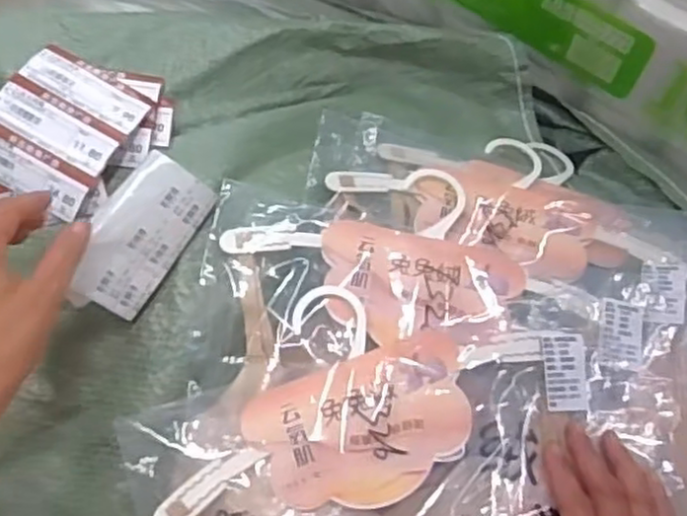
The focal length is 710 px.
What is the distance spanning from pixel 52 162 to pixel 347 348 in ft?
0.812

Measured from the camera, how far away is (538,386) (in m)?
0.480

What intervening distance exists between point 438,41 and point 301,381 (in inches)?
12.90

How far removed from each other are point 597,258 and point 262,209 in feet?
0.860

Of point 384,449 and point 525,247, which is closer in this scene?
point 384,449

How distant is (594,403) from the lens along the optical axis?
1.582ft

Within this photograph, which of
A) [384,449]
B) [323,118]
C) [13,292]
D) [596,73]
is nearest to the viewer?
[13,292]

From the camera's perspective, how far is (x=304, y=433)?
1.528 ft

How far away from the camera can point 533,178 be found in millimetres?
581

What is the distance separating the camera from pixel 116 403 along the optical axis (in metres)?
0.504

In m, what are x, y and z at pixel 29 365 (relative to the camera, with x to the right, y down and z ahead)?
(-0.173, 0.059, 0.399)

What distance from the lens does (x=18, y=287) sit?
40.5 centimetres

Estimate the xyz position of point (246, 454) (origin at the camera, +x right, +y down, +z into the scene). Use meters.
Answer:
(-0.062, 0.125, 0.465)

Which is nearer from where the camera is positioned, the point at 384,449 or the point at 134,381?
the point at 384,449

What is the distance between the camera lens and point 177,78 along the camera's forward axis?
0.545m

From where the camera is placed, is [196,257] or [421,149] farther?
[421,149]

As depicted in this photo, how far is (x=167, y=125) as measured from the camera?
0.536m

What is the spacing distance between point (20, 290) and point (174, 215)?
0.384 feet

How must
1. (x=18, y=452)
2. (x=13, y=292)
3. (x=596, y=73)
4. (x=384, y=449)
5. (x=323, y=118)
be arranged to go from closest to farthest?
(x=13, y=292) → (x=384, y=449) → (x=18, y=452) → (x=323, y=118) → (x=596, y=73)

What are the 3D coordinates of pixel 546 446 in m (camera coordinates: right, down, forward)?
(0.132, 0.122, 0.465)

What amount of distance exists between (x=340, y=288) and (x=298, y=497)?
0.446ft

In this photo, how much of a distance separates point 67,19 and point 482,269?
1.230 ft

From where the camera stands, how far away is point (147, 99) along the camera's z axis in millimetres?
532
